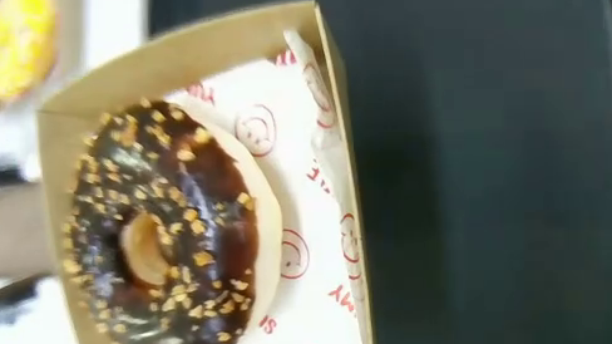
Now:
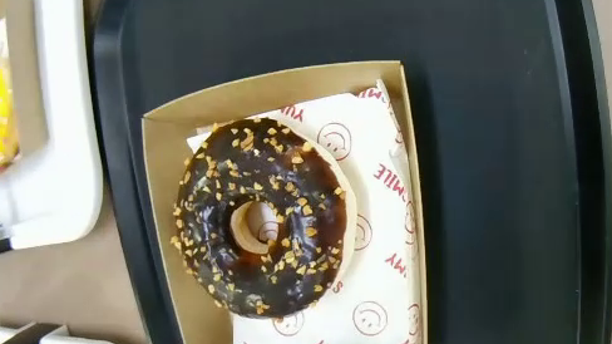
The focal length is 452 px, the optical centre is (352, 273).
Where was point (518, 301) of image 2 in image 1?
[571, 210]
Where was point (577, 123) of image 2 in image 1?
out of view
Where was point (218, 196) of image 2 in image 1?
moved
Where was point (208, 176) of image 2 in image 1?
moved
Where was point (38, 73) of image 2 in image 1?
out of view
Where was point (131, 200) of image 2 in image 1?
hidden
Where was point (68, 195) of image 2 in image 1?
hidden
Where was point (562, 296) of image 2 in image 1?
out of view
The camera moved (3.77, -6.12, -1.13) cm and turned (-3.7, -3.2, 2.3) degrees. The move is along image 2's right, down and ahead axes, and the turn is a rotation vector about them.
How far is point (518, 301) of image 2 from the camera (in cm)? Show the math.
Same point in image 1: (571, 210)
Lens distortion: too large to triangulate
Estimated depth ≈ 20.5 cm
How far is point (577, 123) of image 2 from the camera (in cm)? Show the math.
Same point in image 1: out of view, so can't triangulate
Estimated depth ≈ 17.1 cm
